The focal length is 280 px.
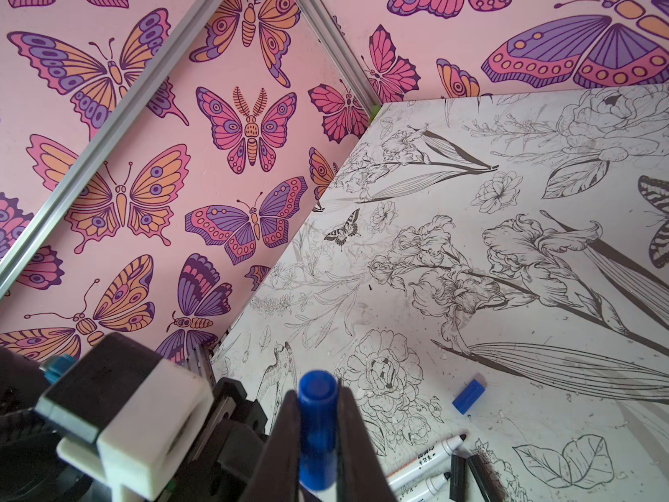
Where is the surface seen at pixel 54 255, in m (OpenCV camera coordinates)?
(-0.512, 0.008, 0.482)

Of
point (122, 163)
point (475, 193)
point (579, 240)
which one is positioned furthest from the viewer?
point (122, 163)

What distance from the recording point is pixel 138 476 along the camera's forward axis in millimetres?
87

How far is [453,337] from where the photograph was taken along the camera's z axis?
13.78 inches

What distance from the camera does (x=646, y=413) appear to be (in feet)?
0.789

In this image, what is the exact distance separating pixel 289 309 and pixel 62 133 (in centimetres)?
48.1

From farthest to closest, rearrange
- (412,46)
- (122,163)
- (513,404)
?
1. (412,46)
2. (122,163)
3. (513,404)

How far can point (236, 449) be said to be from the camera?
0.149 meters

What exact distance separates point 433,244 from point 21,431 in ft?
1.389

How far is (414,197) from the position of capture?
488 millimetres

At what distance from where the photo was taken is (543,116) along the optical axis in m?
0.412

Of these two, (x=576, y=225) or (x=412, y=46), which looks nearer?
(x=576, y=225)

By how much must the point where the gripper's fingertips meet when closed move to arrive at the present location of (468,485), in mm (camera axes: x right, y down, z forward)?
(133, 158, 185)

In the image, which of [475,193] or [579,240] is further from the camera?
[475,193]

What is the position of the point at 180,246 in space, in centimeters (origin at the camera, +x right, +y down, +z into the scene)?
(-33.8, -0.9, 59.5)

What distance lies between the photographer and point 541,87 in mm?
445

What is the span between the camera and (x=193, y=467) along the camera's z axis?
143 millimetres

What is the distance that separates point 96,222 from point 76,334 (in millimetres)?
225

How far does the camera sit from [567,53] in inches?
15.34

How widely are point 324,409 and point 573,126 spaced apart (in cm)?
46.9

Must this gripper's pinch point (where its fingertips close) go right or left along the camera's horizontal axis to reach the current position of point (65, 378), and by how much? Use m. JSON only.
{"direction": "left", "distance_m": 0.085}

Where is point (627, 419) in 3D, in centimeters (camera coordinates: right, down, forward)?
(23.2, 12.5, 24.4)

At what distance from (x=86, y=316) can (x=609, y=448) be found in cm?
77.8

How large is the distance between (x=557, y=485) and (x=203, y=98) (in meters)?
0.696

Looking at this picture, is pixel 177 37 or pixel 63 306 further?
pixel 63 306

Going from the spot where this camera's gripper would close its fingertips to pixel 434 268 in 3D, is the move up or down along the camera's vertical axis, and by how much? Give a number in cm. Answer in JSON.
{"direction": "up", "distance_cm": 2.6}

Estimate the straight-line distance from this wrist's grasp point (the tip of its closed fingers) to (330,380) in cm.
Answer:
1.3
